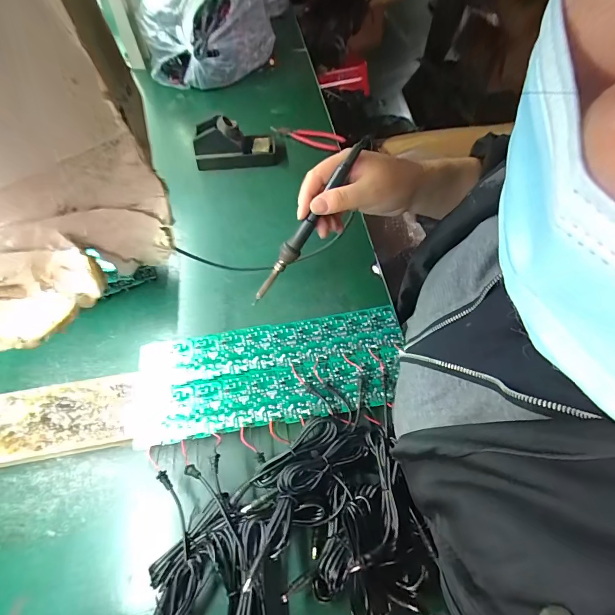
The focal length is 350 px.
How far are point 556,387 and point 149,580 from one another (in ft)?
1.23

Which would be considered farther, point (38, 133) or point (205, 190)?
point (205, 190)

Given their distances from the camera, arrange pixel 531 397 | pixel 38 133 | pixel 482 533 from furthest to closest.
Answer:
pixel 531 397 → pixel 482 533 → pixel 38 133

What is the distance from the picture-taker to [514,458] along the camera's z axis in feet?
0.58

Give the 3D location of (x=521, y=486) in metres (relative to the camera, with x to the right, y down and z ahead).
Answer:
(0.102, 0.086, 0.166)

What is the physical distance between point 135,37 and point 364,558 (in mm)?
968

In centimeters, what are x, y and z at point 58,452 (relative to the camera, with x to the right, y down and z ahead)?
(-27.1, 15.8, 37.7)

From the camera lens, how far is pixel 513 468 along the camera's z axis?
0.17 metres

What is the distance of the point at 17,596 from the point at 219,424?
228 mm

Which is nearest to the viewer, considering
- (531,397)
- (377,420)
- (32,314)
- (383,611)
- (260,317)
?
(32,314)

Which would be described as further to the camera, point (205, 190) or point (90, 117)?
point (205, 190)

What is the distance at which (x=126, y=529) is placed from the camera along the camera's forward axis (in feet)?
1.15

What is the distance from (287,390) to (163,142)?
74.7 cm

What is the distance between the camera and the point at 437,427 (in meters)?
0.26

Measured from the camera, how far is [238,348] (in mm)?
438

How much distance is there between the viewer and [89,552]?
342 mm

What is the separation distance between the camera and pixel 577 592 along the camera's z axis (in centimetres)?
12.0

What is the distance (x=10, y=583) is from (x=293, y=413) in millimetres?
307

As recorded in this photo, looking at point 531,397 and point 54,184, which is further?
point 531,397

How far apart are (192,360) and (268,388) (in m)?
0.10

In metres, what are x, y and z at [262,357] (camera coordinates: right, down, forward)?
(-0.056, 0.062, 0.432)

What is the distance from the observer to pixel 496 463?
7.16 inches

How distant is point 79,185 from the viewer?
108 millimetres
